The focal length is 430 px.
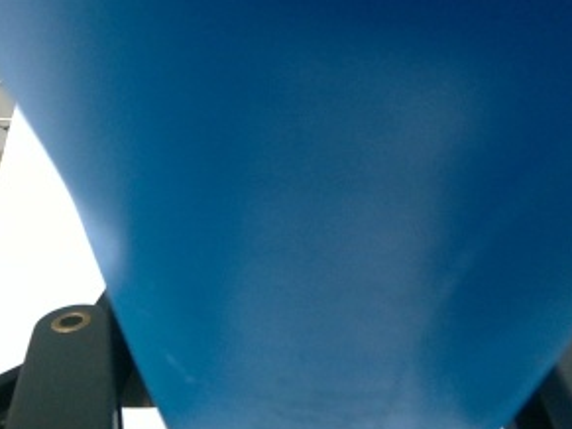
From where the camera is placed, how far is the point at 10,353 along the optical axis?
0.156 meters

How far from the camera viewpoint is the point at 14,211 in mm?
204

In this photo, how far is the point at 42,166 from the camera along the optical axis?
0.226 meters

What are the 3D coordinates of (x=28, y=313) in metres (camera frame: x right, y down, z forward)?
(-0.106, 0.041, 0.167)

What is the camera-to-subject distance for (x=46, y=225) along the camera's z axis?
0.199m

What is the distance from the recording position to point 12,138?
24.1 centimetres

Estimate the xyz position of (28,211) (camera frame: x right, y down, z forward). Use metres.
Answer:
(-0.129, -0.002, 0.204)

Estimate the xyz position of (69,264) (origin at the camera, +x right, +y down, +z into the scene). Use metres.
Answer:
(-0.097, 0.022, 0.184)

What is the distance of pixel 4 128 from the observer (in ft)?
3.981

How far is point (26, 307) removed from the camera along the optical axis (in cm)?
16.9

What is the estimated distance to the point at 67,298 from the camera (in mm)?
173

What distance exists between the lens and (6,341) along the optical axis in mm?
159
